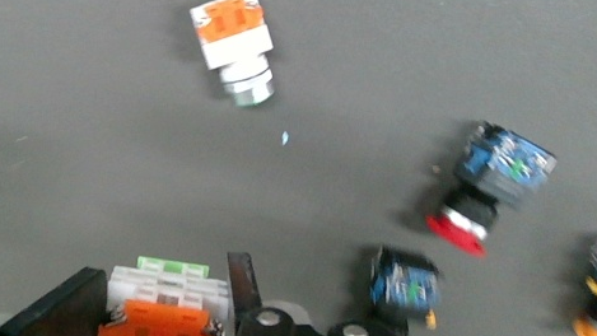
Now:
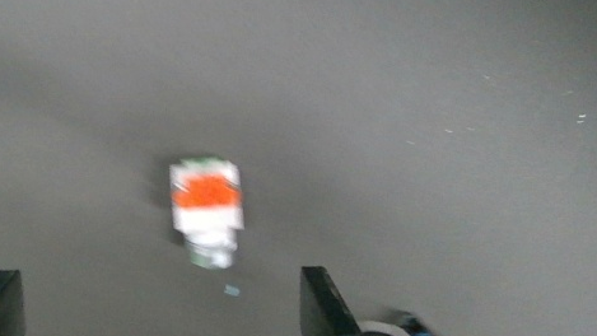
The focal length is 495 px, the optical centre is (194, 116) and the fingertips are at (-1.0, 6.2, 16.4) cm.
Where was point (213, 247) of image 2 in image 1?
[248, 79]
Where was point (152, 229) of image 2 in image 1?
[186, 88]
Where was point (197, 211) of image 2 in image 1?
[223, 40]
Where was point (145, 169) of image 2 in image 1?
[164, 24]
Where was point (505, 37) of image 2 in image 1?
out of view
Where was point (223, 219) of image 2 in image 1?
[250, 43]
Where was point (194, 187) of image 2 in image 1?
[213, 15]
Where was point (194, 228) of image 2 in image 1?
[224, 62]
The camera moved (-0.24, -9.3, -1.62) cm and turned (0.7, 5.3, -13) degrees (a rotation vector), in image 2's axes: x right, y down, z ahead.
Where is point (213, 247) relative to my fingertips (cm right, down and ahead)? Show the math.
In image 1: (248, 79)
Lens distortion: small
Corrected for the turn = (248, 79) rotated by (-0.7, -5.3, 13) degrees = (209, 93)
Shift in y = 93 - 247 = -154 px
Pixels from centre = 93 - 116 = -23 px
Depth = (focal length * move down - pixels from centre * move ahead) / shift = (495 * (-9.3) - (-23) * (-1.62)) / (-154) = (-4603.5 - 37.26) / (-154) = -4640.76 / (-154) = 30.1 cm
Right of the camera = (x - centre x) * depth / focal length = (213 - 194) * 30.1 / 495 = 1.2 cm
Down from the camera = (y - centre y) * depth / focal length = (247 - 116) * 30.1 / 495 = 8.0 cm
From the fingertips = (right, down, depth) - fingertips = (1.2, 8.0, 30.1) - (-1.0, 6.2, 16.4) = (2.2, 1.8, 13.7) cm
Between the fingers? no
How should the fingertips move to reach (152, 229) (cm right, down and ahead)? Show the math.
In image 1: (186, 88)
Lens distortion: small
Corrected for the turn = (186, 88) rotated by (-0.7, -5.3, 13) degrees = (146, 88)
Shift in y = 88 - 229 = -141 px
Pixels from centre = 88 - 116 = -28 px
Depth = (focal length * move down - pixels from centre * move ahead) / shift = (495 * (-9.3) - (-28) * (-1.62)) / (-141) = (-4603.5 - 45.36) / (-141) = -4648.86 / (-141) = 33.0 cm
Right of the camera = (x - centre x) * depth / focal length = (152 - 194) * 33.0 / 495 = -2.8 cm
Down from the camera = (y - centre y) * depth / focal length = (229 - 116) * 33.0 / 495 = 7.5 cm
From the fingertips = (right, down, depth) - fingertips = (-2.8, 7.5, 33.0) - (-1.0, 6.2, 16.4) = (-1.8, 1.3, 16.6) cm
Between the fingers? no
